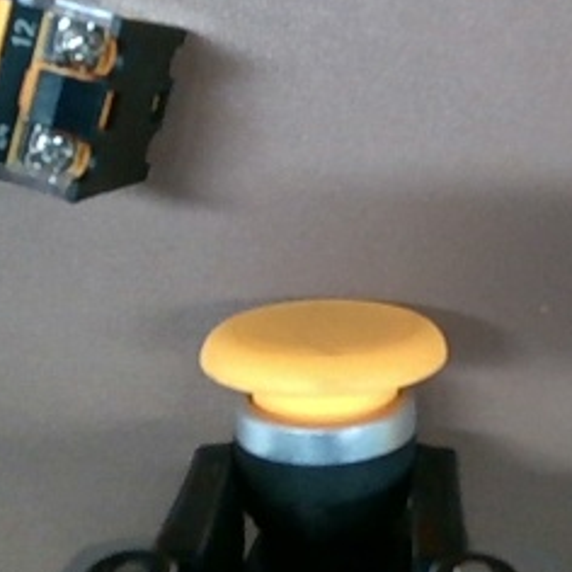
How long is the yellow cap near <321, 362> in centimeters? No need to be exact. Spell it out. Four centimetres.
